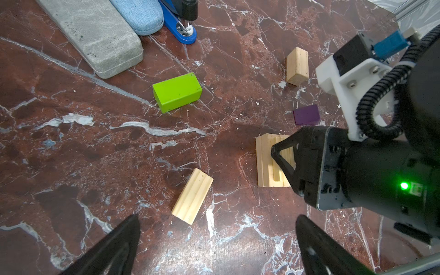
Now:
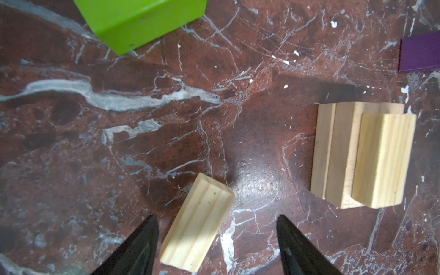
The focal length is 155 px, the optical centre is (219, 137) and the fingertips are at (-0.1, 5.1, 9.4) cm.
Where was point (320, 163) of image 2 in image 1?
[259, 167]
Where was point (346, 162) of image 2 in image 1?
[268, 161]
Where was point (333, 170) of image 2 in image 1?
[264, 168]
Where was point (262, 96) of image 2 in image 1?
[226, 132]
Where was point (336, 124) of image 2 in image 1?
[262, 144]
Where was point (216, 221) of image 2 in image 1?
[203, 192]
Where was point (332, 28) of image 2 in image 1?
[257, 105]
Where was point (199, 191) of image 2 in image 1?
[195, 174]
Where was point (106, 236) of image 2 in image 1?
[141, 202]
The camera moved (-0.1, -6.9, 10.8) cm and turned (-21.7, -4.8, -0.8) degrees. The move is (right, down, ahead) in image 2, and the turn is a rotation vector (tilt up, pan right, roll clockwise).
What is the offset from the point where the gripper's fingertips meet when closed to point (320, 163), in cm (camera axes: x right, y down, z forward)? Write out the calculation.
In image 1: (259, 167)
Lens distortion: small
Without the rotation = (259, 167) rotated by (21.7, 4.8, 0.8) degrees = (273, 108)
Disparity in y = 108 - 163 = -55 px
Pixels from centre = 108 - 137 = -29 px
Depth = (focal length · move down - pixels from centre · move ahead) / disparity = (155 · (-6.9) - (-29) · 10.8) / (-55) = (-1069.5 - (-313.2)) / (-55) = -756.3 / (-55) = 13.8 cm
Right of the camera ≈ 9.1 cm
Down from the camera ≈ 2.2 cm
From the fingertips = (right, down, depth) - fingertips = (9.1, 2.2, 13.8) - (-0.1, 5.1, 9.4) = (9.2, -2.9, 4.4) cm
Would the fingertips close on that exact spot? no
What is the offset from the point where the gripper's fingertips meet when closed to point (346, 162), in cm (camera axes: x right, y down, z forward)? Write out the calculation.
In image 1: (268, 161)
Lens distortion: small
Without the rotation = (268, 161) rotated by (21.7, 4.8, 0.8) degrees = (284, 102)
Disparity in x = 284 - 346 = -62 px
Pixels from centre = 284 - 219 = 65 px
Depth = (focal length · move right - pixels from centre · move ahead) / disparity = (155 · (-0.1) - 65 · 10.8) / (-62) = (-15.5 - 702) / (-62) = -717.5 / (-62) = 11.6 cm
Right of the camera = (x - centre x) · depth / focal length = (346 - 219) · 11.6 / 155 = 9.5 cm
Down from the camera = (y - centre y) · depth / focal length = (162 - 137) · 11.6 / 155 = 1.9 cm
From the fingertips = (right, down, depth) - fingertips = (9.5, 1.9, 11.6) - (-0.1, 5.1, 9.4) = (9.6, -3.2, 2.2) cm
Would the fingertips close on that exact spot? no
